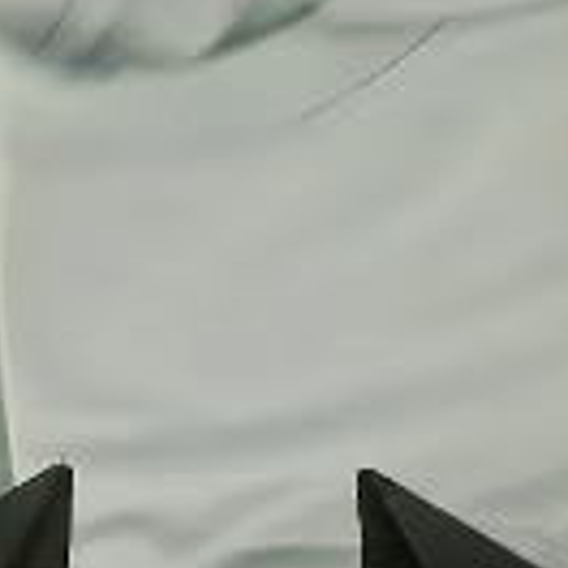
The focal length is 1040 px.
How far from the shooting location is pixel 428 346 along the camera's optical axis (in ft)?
1.102

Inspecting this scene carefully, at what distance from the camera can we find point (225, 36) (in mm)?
264

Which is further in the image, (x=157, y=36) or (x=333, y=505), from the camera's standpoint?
(x=333, y=505)

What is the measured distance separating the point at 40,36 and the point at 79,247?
0.058 meters

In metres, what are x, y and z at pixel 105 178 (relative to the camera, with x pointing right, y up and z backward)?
(-0.047, 0.028, -0.273)

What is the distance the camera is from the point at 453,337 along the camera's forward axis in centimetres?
33.8

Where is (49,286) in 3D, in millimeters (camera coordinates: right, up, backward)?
(-65, -1, -283)

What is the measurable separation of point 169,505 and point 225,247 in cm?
9.4

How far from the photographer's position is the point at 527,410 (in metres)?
0.365

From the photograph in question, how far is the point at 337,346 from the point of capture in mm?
324

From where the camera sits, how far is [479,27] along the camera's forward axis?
0.935 ft

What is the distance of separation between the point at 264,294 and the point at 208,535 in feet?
0.307

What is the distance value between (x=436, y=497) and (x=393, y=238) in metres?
0.111

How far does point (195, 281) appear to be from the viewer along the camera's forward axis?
0.973 feet

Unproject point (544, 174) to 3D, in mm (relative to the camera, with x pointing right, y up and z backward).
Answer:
(78, 33, -316)

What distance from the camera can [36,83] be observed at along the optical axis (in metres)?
0.256

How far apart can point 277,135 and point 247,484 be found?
12.1 cm

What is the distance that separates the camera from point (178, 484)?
1.084ft

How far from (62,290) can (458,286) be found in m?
0.124
